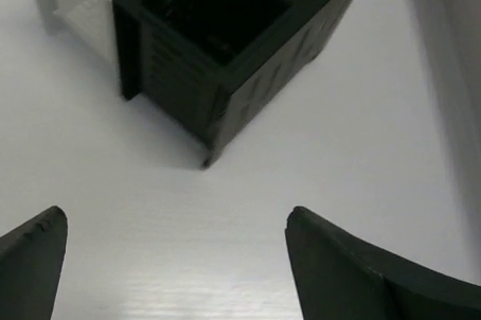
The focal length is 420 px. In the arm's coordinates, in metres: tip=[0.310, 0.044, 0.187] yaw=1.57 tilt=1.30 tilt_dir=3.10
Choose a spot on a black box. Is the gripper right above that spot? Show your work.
Black box: at (224, 23)
Where the gripper would land: (148, 293)
Gap right in the picture ≈ 0.051 m
Gap up in the picture ≈ 0.190 m
Picture right, in the arm's axes = (cos(yaw), sin(yaw)) = (cos(1.57), sin(1.57)) = (0.001, 1.000)
Picture up, in the arm's axes = (-sin(yaw), cos(yaw)) = (-1.000, 0.001)
Move = gap right × picture right + gap up × picture up = 0.051 × (0.001, 1.000) + 0.190 × (-1.000, 0.001) = (-0.190, 0.051) m
New position = tip + move = (0.310, 0.044) + (-0.190, 0.051) = (0.120, 0.095) m
Length of the move = √((-0.190)² + 0.051²) = 0.197 m
Lined up (within 0.02 m)? 0.197 ≥ 0.02, so no
